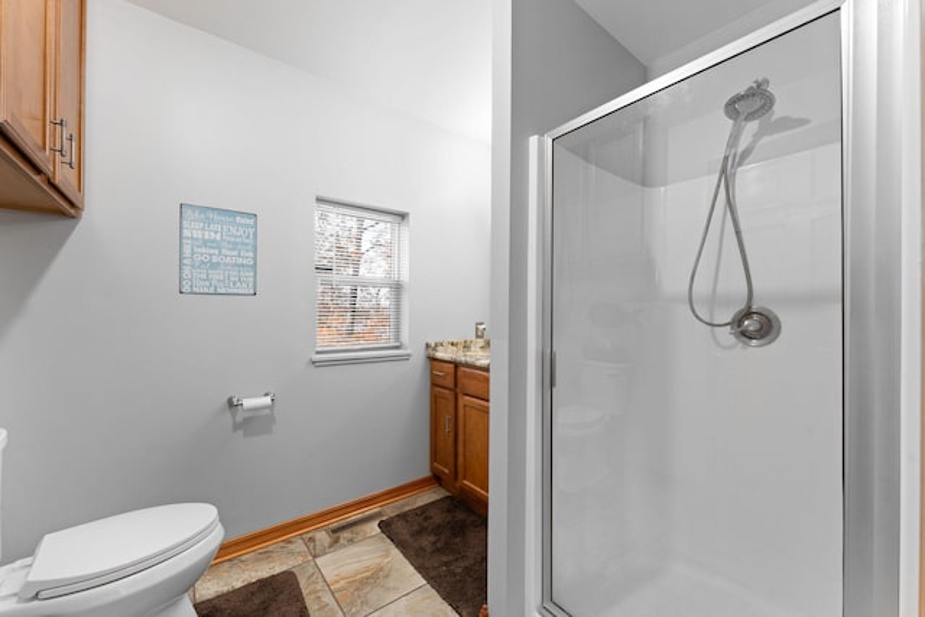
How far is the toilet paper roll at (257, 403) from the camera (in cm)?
191.3
